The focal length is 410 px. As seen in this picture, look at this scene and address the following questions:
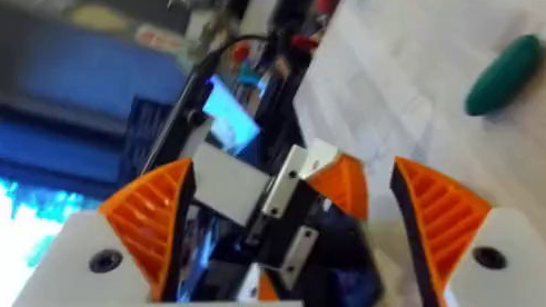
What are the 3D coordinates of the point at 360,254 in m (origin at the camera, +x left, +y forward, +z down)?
(-0.123, 0.570, 0.141)

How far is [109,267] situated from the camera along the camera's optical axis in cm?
11.5

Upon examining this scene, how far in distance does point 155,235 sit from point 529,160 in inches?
13.76

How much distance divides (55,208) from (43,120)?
3.012 ft

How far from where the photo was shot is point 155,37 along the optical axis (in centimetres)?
331.7

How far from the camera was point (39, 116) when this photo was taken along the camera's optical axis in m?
3.51

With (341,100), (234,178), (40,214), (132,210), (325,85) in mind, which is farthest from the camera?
(40,214)

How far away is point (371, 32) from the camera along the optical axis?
2.379ft

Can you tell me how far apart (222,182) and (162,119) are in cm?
186.3

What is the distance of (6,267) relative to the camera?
8.517 feet

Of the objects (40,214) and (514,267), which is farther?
(40,214)

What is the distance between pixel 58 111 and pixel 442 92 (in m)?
3.65

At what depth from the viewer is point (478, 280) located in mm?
105

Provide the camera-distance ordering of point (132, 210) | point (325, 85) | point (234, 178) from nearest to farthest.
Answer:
point (132, 210)
point (234, 178)
point (325, 85)

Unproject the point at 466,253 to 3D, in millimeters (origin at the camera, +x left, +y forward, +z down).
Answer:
(-55, 114, 28)

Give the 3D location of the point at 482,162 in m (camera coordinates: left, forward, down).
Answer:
(-0.213, 0.407, 0.010)

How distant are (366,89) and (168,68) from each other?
3.12 meters

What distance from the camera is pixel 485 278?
0.346ft

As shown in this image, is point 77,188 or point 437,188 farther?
point 77,188

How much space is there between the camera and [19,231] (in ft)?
9.17

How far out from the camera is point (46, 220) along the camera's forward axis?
2913 mm

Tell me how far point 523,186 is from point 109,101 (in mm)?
3632
